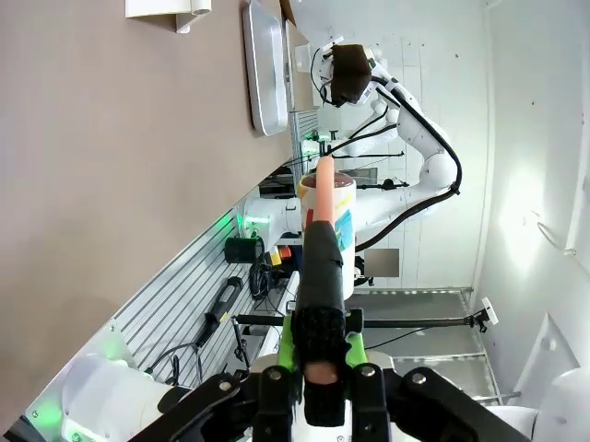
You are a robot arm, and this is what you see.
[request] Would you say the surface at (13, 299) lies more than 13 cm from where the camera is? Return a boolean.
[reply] True
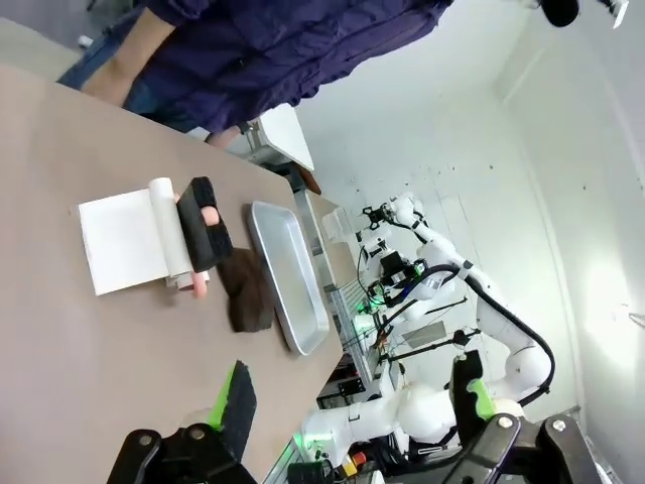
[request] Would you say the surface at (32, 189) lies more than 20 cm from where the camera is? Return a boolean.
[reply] True
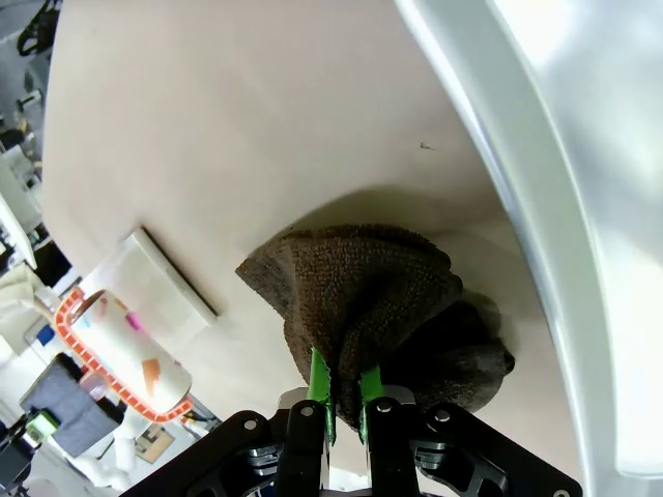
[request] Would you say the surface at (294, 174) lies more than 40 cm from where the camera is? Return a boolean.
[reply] False
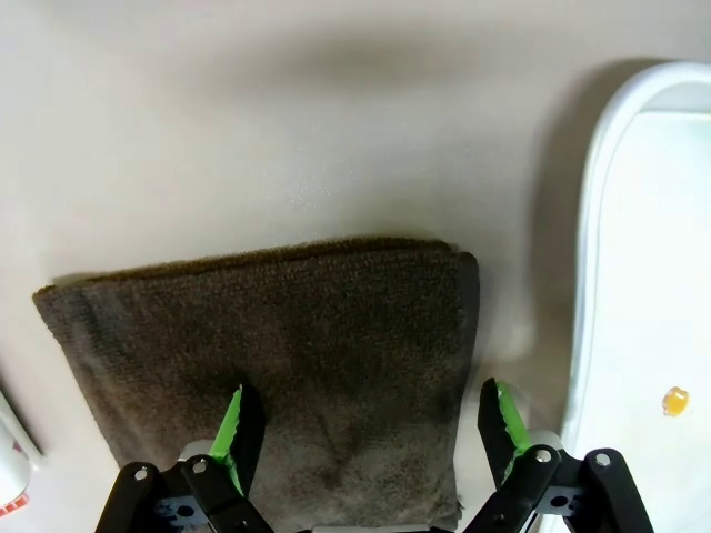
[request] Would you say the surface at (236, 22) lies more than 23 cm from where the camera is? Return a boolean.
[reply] False
